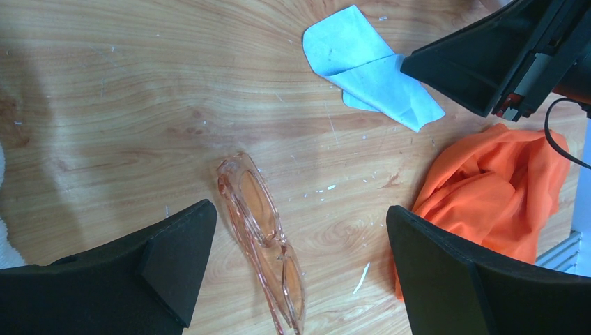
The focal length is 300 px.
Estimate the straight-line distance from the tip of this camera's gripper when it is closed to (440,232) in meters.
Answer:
0.07

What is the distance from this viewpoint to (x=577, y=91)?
19.0 cm

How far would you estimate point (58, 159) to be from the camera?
160 millimetres

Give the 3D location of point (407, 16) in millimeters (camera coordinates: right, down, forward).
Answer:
(97, -140, 273)

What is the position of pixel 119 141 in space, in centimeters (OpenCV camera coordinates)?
(-10.5, -1.7, 17.3)

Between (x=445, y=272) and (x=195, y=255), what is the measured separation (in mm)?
92

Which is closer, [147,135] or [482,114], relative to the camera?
[147,135]

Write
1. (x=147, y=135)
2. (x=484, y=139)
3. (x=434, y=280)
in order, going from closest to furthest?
(x=434, y=280) → (x=147, y=135) → (x=484, y=139)

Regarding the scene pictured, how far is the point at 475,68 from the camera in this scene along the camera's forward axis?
8.59 inches

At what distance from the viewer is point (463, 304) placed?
0.255 ft

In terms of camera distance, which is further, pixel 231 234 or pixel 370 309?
pixel 370 309

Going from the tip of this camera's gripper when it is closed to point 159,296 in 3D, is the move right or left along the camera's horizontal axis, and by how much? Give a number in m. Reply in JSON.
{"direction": "left", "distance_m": 0.043}

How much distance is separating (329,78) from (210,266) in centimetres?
16.8

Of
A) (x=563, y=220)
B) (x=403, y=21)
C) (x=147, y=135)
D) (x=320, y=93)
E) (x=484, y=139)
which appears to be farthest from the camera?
(x=563, y=220)

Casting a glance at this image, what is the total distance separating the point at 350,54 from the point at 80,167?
20.5 centimetres

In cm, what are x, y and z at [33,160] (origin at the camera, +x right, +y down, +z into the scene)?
(-13.9, -0.5, 15.5)

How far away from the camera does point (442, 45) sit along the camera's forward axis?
225mm

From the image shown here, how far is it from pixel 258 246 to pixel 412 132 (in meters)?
0.19

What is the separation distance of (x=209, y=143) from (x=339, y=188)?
119mm

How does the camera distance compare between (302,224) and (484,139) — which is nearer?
(302,224)

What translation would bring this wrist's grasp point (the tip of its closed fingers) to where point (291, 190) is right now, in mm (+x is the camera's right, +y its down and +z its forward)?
(-7, -2, 91)

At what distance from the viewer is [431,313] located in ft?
0.32

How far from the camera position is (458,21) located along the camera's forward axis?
31.1 cm

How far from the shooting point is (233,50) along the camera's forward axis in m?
0.20

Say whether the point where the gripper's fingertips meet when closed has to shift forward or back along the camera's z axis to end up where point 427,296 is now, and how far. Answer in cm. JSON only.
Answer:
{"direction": "back", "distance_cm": 4.9}

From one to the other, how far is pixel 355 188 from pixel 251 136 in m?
0.11

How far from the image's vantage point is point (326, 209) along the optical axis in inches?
10.29
